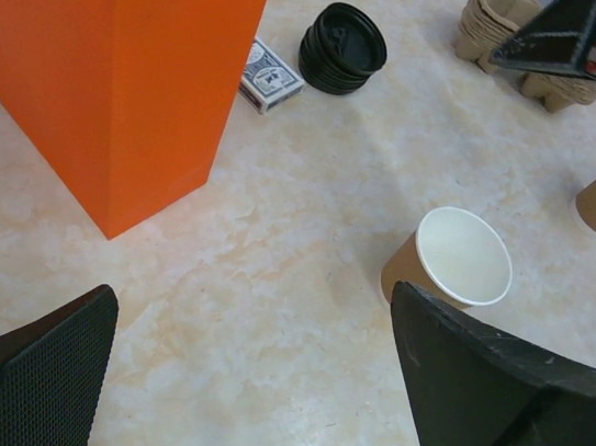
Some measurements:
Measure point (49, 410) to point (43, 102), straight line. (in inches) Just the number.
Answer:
12
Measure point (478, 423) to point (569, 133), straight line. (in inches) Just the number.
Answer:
28
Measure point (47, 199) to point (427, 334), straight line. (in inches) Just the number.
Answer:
15
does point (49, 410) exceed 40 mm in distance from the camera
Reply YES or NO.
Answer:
YES
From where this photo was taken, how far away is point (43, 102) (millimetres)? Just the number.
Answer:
333
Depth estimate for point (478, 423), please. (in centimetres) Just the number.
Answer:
9
